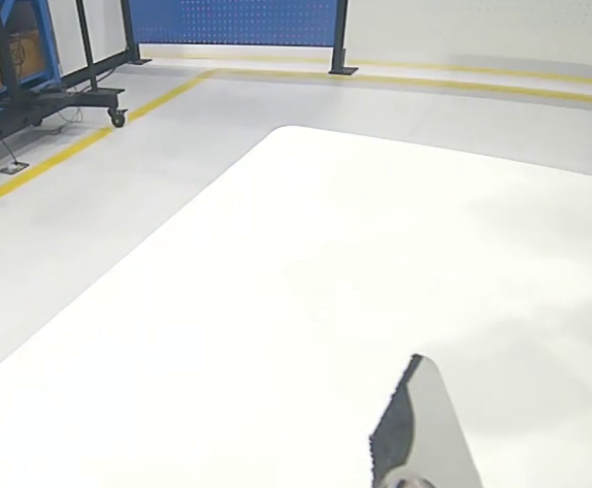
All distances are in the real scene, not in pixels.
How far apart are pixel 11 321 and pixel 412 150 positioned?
1097mm

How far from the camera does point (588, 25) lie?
2893mm

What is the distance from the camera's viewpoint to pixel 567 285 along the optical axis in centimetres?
54.1

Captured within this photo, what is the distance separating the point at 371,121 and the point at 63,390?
2.485 m

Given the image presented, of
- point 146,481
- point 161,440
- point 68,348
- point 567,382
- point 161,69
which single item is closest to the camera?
point 146,481

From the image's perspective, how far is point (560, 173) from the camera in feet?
2.471

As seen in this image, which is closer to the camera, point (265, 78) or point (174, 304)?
point (174, 304)

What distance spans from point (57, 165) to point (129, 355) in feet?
6.984

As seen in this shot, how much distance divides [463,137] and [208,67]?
1936 mm

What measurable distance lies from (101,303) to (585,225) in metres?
0.532

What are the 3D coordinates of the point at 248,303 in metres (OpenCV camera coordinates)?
(-0.043, 0.055, 0.473)

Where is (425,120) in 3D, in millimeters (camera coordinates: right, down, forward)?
(581, -565, 2684)

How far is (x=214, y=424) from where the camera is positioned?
34.7cm

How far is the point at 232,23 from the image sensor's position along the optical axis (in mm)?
3455

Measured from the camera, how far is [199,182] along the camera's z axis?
6.828 ft

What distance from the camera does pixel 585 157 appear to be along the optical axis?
237.4cm

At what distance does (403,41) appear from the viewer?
319.4cm

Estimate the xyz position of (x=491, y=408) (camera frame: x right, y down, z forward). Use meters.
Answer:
(0.143, 0.121, 0.397)

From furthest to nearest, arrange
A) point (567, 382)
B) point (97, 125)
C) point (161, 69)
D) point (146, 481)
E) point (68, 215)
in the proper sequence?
point (161, 69), point (97, 125), point (68, 215), point (567, 382), point (146, 481)

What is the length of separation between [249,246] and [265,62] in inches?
130.83

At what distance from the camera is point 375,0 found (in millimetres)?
3137

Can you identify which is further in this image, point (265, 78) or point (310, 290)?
point (265, 78)

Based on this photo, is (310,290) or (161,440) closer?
(161,440)
